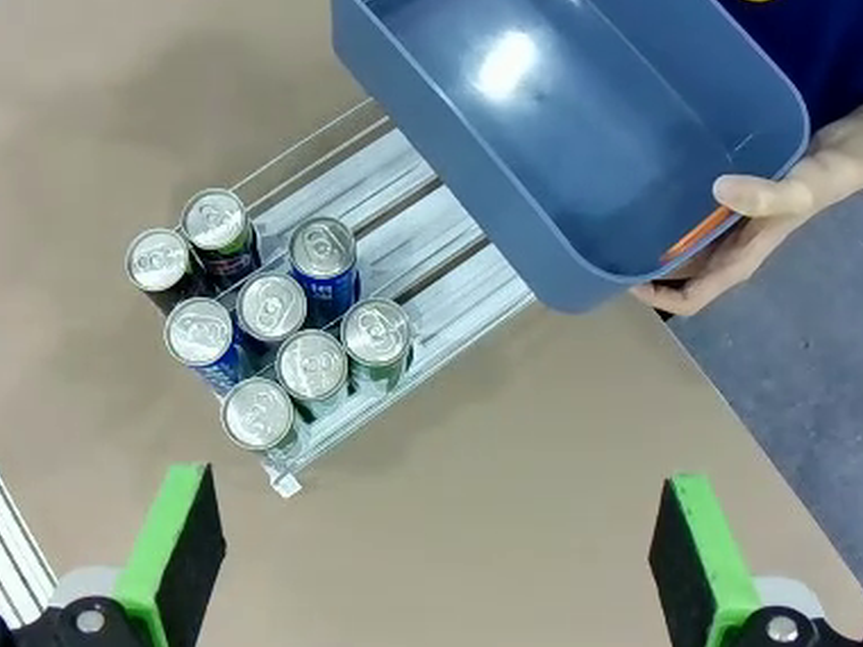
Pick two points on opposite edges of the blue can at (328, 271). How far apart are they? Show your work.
True size ≈ 4.8 cm
Endpoints: (294, 275), (357, 268)
Size in pixels = sqrt((357 - 294)^2 + (275 - 268)^2) = 63 px
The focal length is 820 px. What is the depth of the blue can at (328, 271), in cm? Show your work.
Depth = focal length * true size / size in pixels = 820 * 4.8 / 63 = 62.5 cm
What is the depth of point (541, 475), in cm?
70.3
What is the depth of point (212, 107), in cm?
80.6
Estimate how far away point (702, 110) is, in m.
0.540
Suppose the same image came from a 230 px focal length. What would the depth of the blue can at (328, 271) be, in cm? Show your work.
Depth = focal length * true size / size in pixels = 230 * 4.8 / 63 = 17.5 cm
